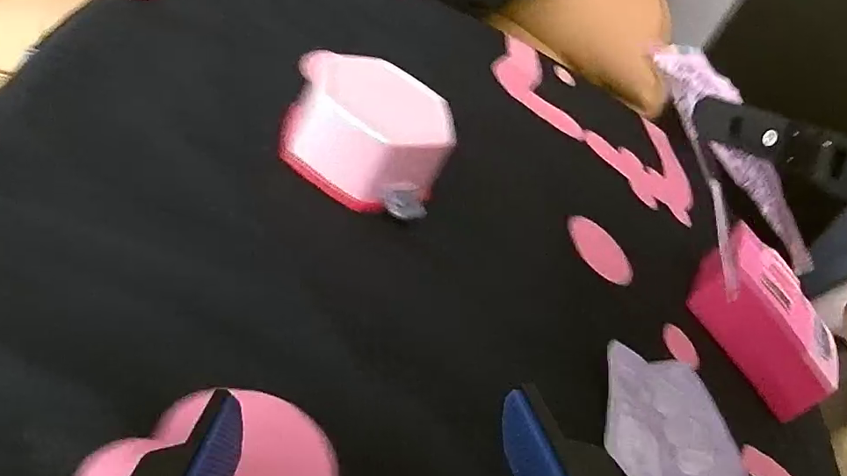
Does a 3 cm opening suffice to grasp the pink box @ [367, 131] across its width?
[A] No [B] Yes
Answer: [A] No
